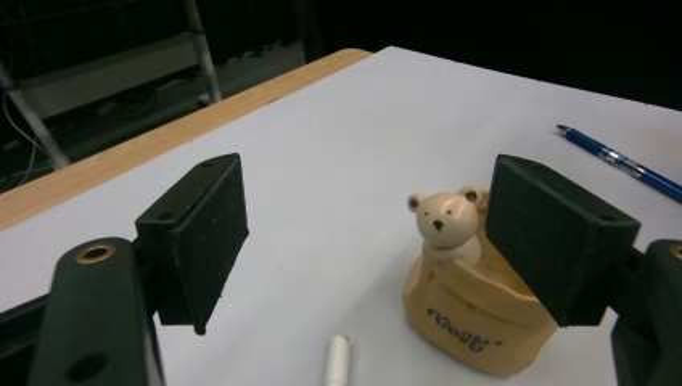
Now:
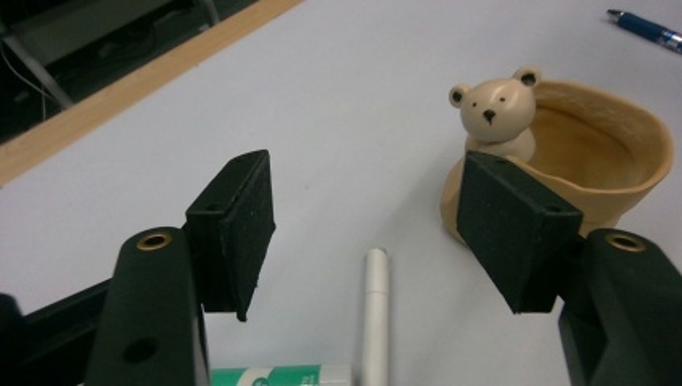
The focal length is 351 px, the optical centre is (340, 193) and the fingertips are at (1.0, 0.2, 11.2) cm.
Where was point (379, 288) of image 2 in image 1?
[339, 378]
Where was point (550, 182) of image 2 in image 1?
[493, 287]
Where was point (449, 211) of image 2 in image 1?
[411, 303]
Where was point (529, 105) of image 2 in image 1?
[473, 217]
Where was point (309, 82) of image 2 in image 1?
[292, 166]
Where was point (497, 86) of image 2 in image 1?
[446, 199]
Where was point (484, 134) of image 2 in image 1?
[436, 239]
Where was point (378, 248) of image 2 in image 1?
[341, 335]
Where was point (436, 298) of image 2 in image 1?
out of view
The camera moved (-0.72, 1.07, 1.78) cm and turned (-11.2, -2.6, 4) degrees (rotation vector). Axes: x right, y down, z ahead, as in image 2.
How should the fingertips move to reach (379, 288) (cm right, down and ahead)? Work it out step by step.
In image 1: (339, 378)
Lens distortion: small
Corrected for the turn = (339, 378) rotated by (11.2, 2.6, -4) degrees = (364, 297)
Parallax in x = 364 − 379 = -15 px
Pixels from centre = 364 − 340 = 24 px
Depth = (focal length × move right − pixels from centre × move ahead) / parallax = (351 × (-0.72) − 24 × 1.78) / (-15) = (-252.72 − 42.72) / (-15) = -295.44 / (-15) = 19.7 cm
Right of the camera = (x − centre x) × depth / focal length = (379 − 340) × 19.7 / 351 = 2.2 cm
Down from the camera = (y − centre y) × depth / focal length = (288 − 193) × 19.7 / 351 = 5.3 cm
Offset = (right, down, depth) − fingertips = (2.2, 5.3, 19.7) − (1.0, 0.2, 11.2) = (1.2, 5.1, 8.5) cm
Would closing now pinch that exact spot? no
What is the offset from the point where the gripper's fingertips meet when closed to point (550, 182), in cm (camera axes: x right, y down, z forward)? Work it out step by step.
In image 1: (493, 287)
Lens distortion: small
Corrected for the turn = (493, 287) rotated by (11.2, 2.6, -4) degrees = (511, 206)
Parallax in x = 511 − 550 = -39 px
Pixels from centre = 511 − 340 = 171 px
Depth = (focal length × move right − pixels from centre × move ahead) / parallax = (351 × (-0.72) − 171 × 1.78) / (-39) = (-252.72 − 304.38) / (-39) = -557.1 / (-39) = 14.3 cm
Right of the camera = (x − centre x) × depth / focal length = (550 − 340) × 14.3 / 351 = 8.6 cm
Down from the camera = (y − centre y) × depth / focal length = (182 − 193) × 14.3 / 351 = -0.4 cm
Offset = (right, down, depth) − fingertips = (8.6, -0.4, 14.3) − (1.0, 0.2, 11.2) = (7.6, -0.6, 3.1) cm
Would closing now pinch that exact spot? no
